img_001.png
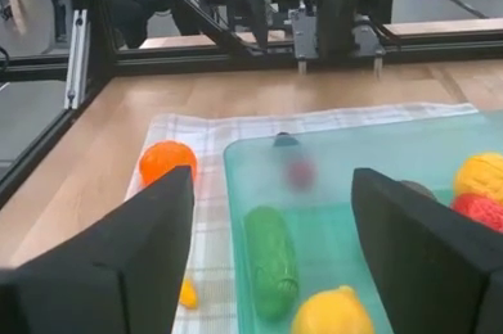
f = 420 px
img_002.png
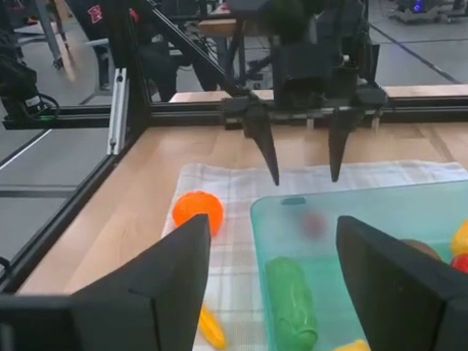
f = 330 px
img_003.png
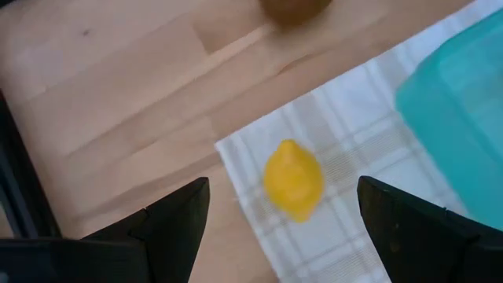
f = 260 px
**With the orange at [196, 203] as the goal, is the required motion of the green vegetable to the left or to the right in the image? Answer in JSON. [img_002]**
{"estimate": "left"}

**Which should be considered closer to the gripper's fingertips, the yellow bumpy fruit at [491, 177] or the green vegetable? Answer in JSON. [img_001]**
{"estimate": "green vegetable"}

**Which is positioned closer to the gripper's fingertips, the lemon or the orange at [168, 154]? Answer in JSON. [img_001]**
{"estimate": "lemon"}

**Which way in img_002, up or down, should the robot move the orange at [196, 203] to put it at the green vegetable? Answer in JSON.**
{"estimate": "down"}

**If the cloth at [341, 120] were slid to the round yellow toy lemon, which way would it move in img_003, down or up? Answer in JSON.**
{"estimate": "down"}

